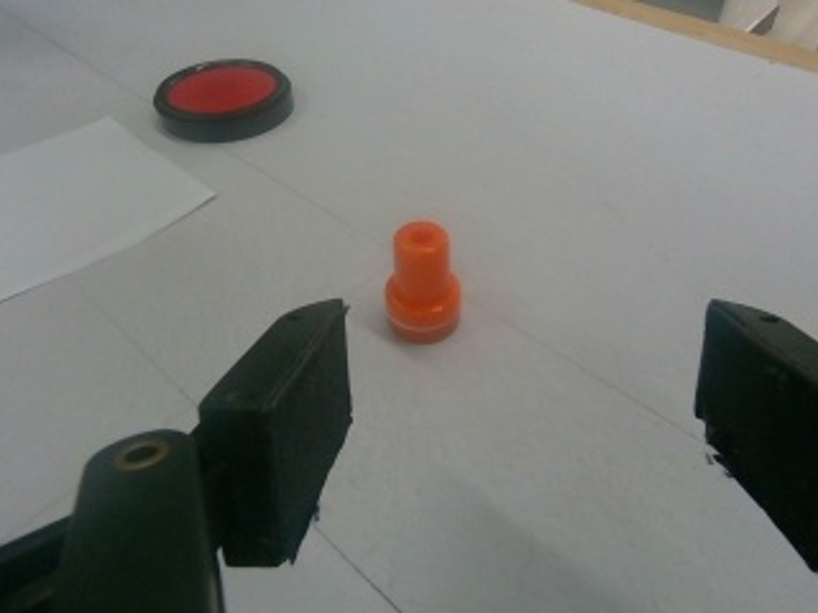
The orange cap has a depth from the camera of 17.9 centimeters.
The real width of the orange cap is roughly 2.3 centimeters.
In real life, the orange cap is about 4.0 centimeters long.
